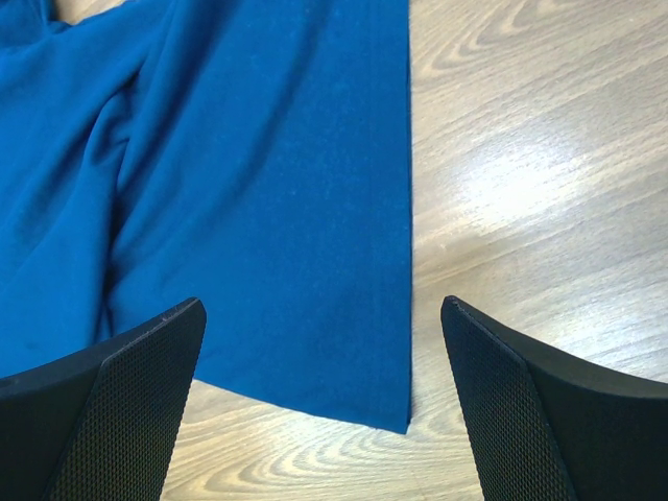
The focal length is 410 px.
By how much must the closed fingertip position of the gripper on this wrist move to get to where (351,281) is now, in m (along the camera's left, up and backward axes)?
(-0.016, 0.000, -0.130)

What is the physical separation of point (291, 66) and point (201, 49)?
0.225 feet

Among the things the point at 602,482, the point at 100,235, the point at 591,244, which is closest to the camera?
the point at 602,482

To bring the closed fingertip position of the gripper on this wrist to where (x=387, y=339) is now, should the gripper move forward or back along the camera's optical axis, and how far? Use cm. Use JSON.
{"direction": "forward", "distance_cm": 12.4}

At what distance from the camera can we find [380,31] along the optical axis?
26.5 cm

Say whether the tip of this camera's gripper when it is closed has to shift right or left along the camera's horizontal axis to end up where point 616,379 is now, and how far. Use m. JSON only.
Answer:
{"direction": "right", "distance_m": 0.057}

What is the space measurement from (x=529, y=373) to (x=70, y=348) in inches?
14.43

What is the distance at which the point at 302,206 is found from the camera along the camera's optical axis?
11.34 inches

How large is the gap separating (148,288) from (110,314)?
0.043 metres

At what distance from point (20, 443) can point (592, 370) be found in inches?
4.03

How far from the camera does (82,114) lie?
1.078 ft

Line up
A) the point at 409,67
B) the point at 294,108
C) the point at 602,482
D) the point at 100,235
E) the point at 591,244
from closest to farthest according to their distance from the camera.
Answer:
the point at 602,482 → the point at 591,244 → the point at 409,67 → the point at 294,108 → the point at 100,235

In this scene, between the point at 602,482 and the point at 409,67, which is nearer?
the point at 602,482

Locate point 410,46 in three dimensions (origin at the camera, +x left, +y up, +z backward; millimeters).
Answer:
(-47, 132, -260)

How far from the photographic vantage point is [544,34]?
0.237 meters

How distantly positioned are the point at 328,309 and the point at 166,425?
0.576ft

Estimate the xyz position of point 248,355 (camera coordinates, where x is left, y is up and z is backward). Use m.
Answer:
(0.066, -0.077, -0.306)

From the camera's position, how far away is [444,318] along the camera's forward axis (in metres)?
0.147

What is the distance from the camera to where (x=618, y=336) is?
232mm

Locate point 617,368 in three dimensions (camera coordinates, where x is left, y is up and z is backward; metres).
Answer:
(-0.161, -0.067, -0.233)

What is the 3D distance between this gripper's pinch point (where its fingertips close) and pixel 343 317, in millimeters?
136

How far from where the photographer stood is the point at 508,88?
0.800ft

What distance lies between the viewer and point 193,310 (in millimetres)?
138

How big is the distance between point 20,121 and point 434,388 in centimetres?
41.5

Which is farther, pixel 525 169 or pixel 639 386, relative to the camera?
pixel 525 169

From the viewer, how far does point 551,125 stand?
9.35 inches

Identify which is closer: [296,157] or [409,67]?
[409,67]
